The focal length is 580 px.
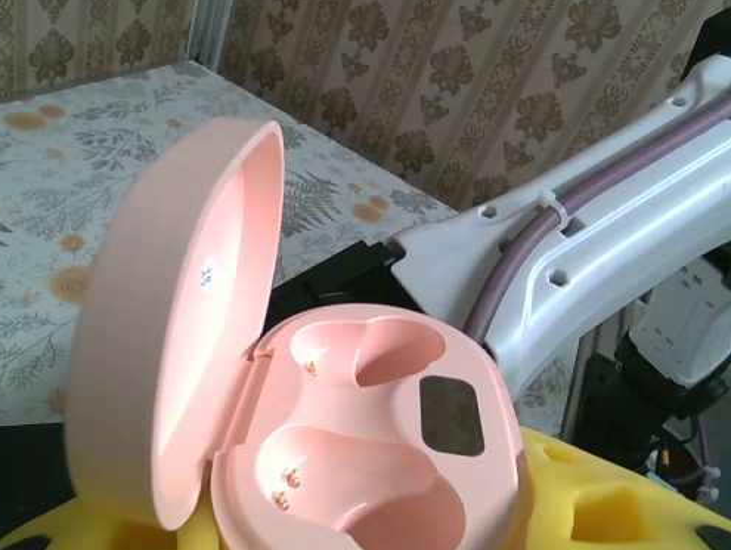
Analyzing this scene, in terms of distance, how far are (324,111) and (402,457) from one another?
90.5cm

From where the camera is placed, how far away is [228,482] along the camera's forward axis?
66mm

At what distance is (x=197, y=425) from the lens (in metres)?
0.073

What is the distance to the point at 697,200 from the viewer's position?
0.196 meters

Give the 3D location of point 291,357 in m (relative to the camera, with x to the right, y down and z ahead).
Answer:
(-0.011, 0.012, 0.087)

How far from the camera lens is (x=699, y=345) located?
0.435 metres

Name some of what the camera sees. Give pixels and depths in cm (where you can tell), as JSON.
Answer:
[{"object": "pink charging case", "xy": [377, 484], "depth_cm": 7.2}, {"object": "lid", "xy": [170, 321]}]

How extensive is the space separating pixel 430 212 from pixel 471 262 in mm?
626

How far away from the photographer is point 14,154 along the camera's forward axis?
0.583 metres

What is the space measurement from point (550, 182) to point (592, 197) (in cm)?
1.5

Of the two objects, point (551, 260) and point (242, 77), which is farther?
point (242, 77)

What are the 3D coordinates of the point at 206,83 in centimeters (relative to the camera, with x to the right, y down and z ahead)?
(-24.3, -29.1, 86.1)

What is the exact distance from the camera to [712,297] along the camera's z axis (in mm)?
370

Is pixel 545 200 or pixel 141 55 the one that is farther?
pixel 141 55

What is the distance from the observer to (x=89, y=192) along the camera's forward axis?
1.911ft

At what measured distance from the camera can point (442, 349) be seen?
3.66 inches

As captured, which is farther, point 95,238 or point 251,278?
point 95,238

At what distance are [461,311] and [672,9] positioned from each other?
681 millimetres
